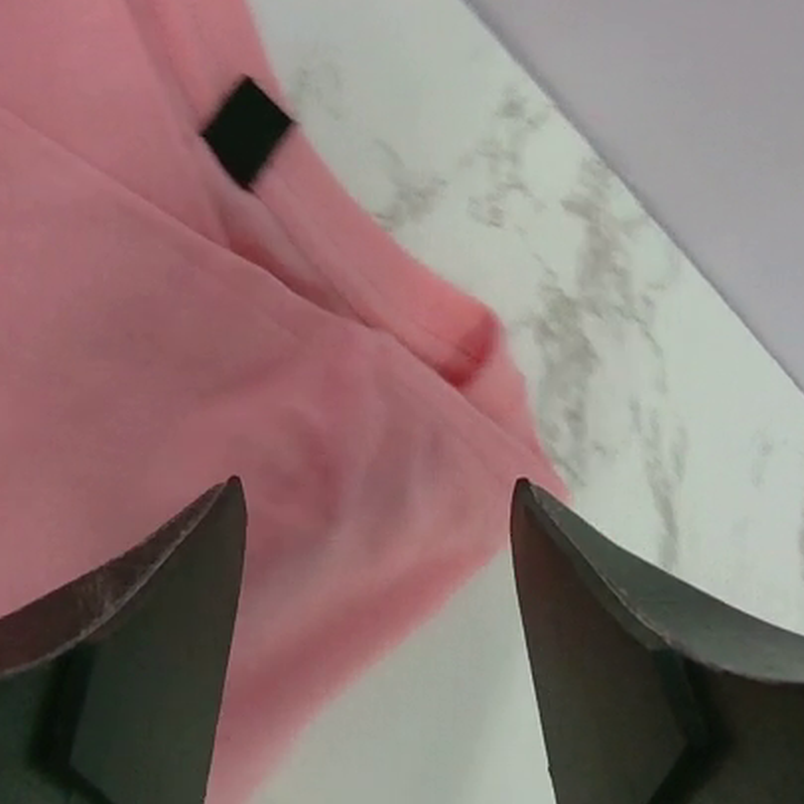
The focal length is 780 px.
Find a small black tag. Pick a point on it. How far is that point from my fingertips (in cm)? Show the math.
Where the fingertips would meet: at (375, 501), depth ≈ 14.9 cm
Small black tag: at (251, 124), depth ≈ 17.3 cm
Ahead = object depth − fingertip depth = 17.3 − 14.9 = 2.4 cm
Right of the fingertips ≈ -2.8 cm
Down from the fingertips ≈ -8.1 cm
Distance = √(ahead² + right² + down²) = √(2.4² + (-2.8)² + (-8.1)²) = 8.9 cm
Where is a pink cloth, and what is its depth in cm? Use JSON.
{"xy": [34, 326], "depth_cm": 15.1}
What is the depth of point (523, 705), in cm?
23.4
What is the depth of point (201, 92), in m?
0.168
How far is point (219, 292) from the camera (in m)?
0.165
